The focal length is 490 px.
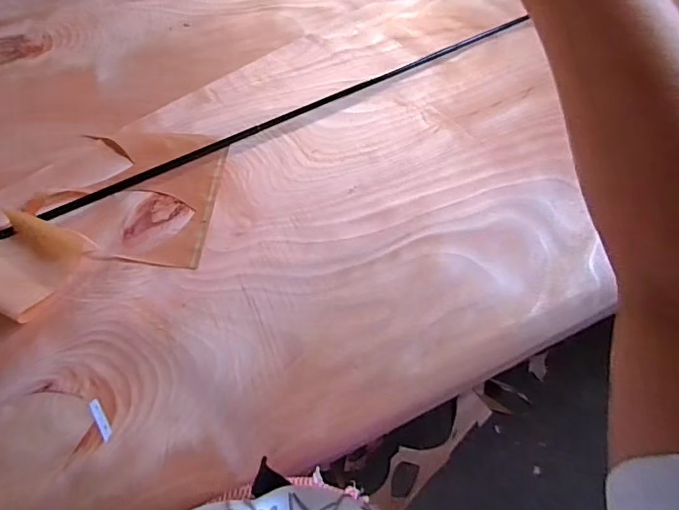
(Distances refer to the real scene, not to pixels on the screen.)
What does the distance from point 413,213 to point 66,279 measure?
0.62 m

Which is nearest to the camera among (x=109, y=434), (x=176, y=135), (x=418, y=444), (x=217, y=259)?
(x=109, y=434)

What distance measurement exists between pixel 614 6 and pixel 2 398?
2.901ft

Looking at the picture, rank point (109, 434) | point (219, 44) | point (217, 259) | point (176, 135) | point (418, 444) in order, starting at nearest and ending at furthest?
point (109, 434)
point (217, 259)
point (176, 135)
point (219, 44)
point (418, 444)

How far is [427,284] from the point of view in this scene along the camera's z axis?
2.798ft

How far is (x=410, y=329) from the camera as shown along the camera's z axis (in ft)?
2.68

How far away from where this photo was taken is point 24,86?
1.01 m

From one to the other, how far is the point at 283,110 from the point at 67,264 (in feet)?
1.69

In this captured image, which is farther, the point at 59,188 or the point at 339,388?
the point at 59,188

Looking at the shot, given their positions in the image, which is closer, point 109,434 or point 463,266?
point 109,434

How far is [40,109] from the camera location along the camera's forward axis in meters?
0.98

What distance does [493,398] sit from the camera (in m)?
1.44

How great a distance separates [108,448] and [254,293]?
1.009ft

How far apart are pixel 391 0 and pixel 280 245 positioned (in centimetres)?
78.7

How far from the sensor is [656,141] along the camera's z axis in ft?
0.82

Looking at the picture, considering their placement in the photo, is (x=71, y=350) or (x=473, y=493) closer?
(x=71, y=350)

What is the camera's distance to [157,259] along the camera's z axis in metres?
0.83

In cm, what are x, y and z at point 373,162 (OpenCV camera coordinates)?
(6.3, -18.4, 94.5)

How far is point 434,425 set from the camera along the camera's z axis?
4.699ft

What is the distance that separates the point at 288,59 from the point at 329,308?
24.47 inches

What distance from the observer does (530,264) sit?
0.86m

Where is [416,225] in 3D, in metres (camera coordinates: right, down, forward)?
(0.134, -0.058, 0.895)

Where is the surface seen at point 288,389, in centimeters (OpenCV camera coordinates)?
(-8.1, 19.9, 77.0)
